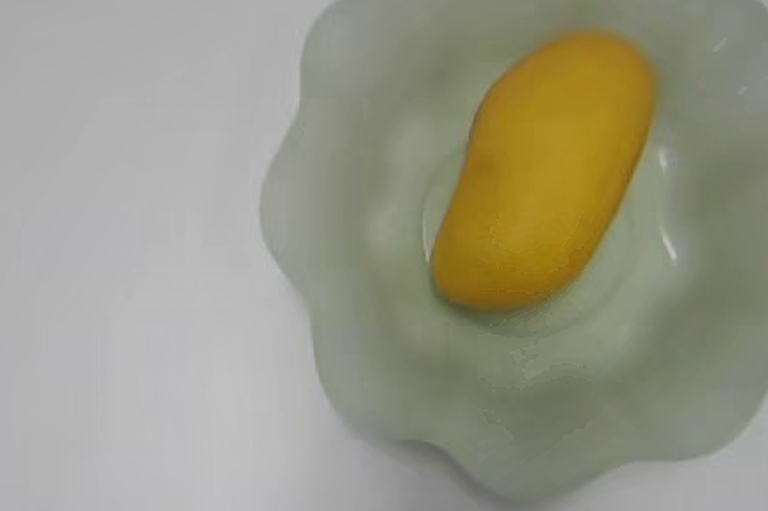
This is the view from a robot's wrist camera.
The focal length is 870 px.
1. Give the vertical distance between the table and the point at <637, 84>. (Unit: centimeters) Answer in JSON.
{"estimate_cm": 4.9}
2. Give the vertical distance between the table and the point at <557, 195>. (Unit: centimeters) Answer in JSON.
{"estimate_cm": 5.2}
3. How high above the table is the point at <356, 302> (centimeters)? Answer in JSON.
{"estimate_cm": 2.6}
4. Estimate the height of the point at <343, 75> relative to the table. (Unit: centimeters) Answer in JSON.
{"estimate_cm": 4.5}
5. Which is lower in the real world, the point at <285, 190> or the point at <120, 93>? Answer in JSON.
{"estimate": "point at <120, 93>"}
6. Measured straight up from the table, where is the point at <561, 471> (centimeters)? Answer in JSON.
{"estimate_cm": 3.8}
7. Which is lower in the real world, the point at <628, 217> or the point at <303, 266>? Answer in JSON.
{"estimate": "point at <628, 217>"}
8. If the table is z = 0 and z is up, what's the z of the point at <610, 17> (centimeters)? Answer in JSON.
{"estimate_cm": 4.2}
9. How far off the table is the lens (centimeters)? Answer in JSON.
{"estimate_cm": 36.4}
